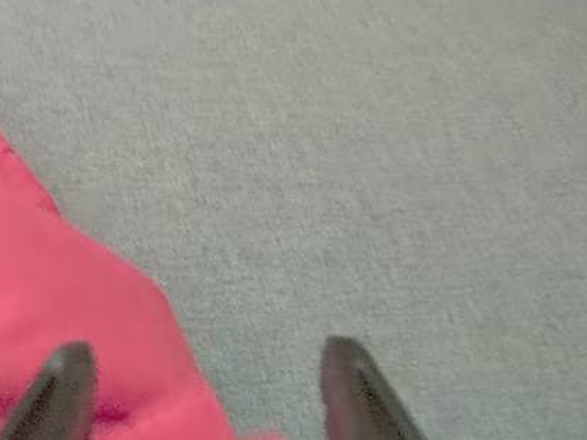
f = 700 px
- In terms of depth, which comes first from the camera: the point at [157, 349] or the point at [432, 229]?
- the point at [157, 349]
- Tell me the distance from the camera to the point at [268, 191]. I need it in m.
- 0.226 metres
- Could you estimate how far the point at [83, 222] is from the camera? I need it in m.
- 0.201 metres
- What is the Euclidean distance between the point at [436, 333] and the point at [83, 222]? I need it in m.
- 0.108 metres
